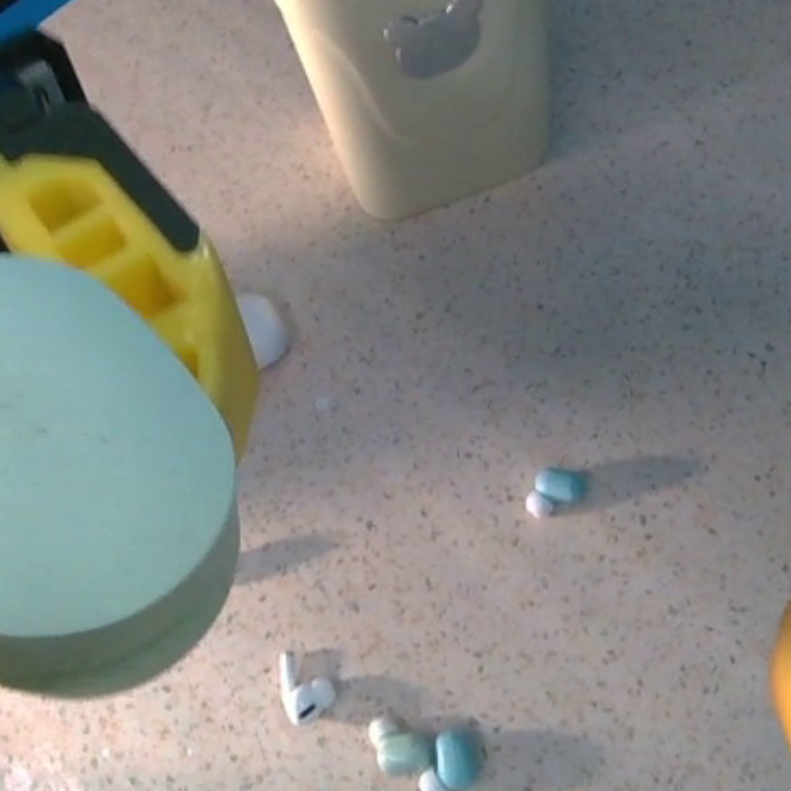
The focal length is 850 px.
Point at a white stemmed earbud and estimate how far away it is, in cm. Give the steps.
Pixel: (306, 703)
Opposite edges: (286, 653), (317, 715)
Span in the image = sqrt((317 - 286)^2 + (715 - 653)^2) = 69 px
Real span ≈ 3.0 cm
Depth = focal length * real span / span in the image = 850 * 3.0 / 69 = 37.0 cm
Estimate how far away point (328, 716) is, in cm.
36.5
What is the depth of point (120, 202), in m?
0.141
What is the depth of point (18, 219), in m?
0.139
